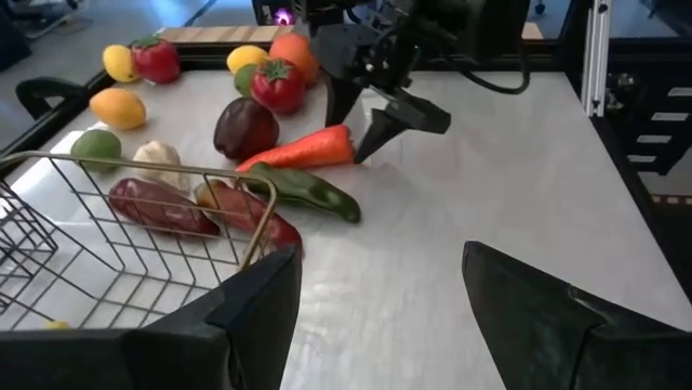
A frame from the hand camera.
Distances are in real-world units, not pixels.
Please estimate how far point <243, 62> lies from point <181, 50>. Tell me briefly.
The distance is about 8 inches.
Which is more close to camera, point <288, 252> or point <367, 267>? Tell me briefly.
It's point <288, 252>.
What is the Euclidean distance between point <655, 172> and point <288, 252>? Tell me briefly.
About 30 inches, straight-line.
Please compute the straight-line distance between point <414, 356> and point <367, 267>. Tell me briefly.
I get 3 inches.
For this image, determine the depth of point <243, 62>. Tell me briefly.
It's about 21 inches away.
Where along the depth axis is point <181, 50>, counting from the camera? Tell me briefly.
Around 25 inches.
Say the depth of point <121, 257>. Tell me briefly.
Roughly 14 inches from the viewpoint.
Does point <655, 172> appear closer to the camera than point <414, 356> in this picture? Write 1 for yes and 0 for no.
0
